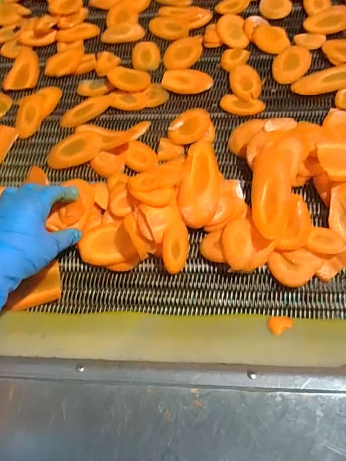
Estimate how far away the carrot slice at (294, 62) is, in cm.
53.0
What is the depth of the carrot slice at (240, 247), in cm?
41.4
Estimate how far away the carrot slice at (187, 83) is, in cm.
52.7
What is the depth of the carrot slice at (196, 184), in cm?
45.5
